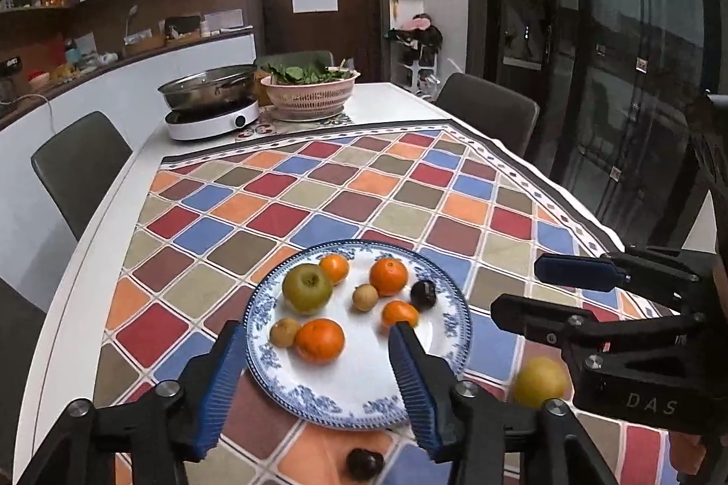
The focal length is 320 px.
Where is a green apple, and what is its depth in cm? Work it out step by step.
Pixel: (308, 288)
Endpoints: (291, 268), (322, 307)
Apparent size = sqrt((322 - 291)^2 + (307 - 268)^2) = 50 px
Real size ≈ 4.5 cm
Distance = focal length * real size / apparent size = 320 * 4.5 / 50 = 28.8 cm
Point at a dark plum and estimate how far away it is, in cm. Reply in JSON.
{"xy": [424, 294], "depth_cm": 29.1}
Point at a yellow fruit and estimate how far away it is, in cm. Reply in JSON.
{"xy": [540, 382], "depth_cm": 18.8}
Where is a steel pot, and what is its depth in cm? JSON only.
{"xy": [211, 101], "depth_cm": 65.8}
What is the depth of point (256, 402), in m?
0.244
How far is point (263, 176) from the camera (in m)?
0.542
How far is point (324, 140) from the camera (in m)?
0.651
